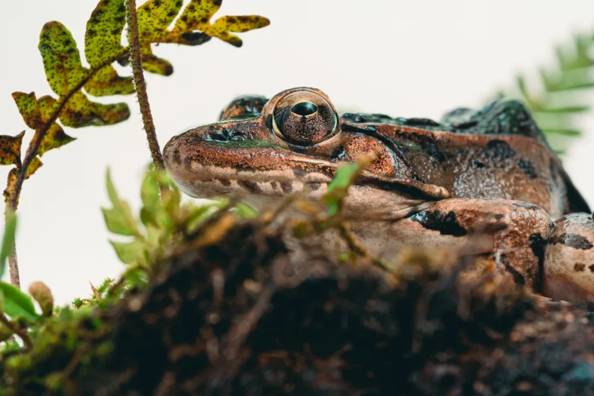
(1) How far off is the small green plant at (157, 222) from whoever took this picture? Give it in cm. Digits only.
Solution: 13.1
